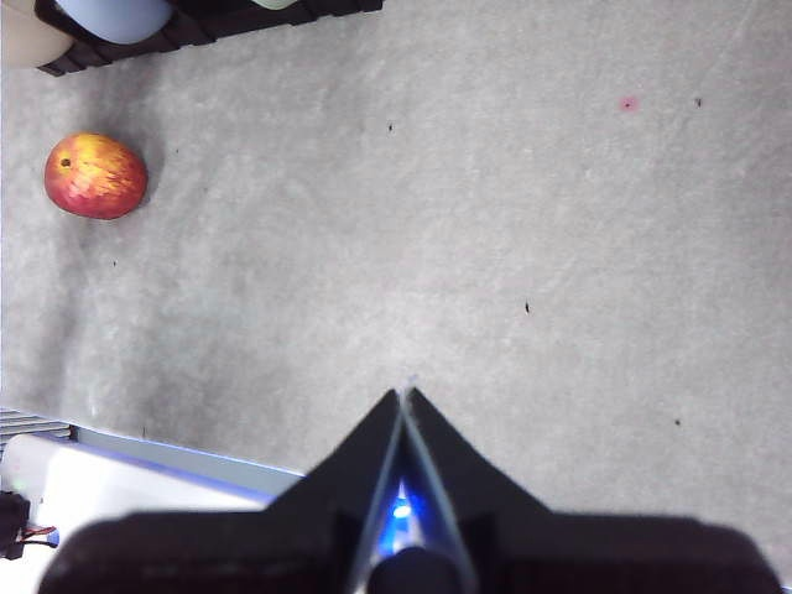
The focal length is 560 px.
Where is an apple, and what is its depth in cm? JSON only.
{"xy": [95, 175], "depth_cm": 46.3}
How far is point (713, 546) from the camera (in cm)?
5.5
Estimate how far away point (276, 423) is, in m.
0.425
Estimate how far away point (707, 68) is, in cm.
31.6
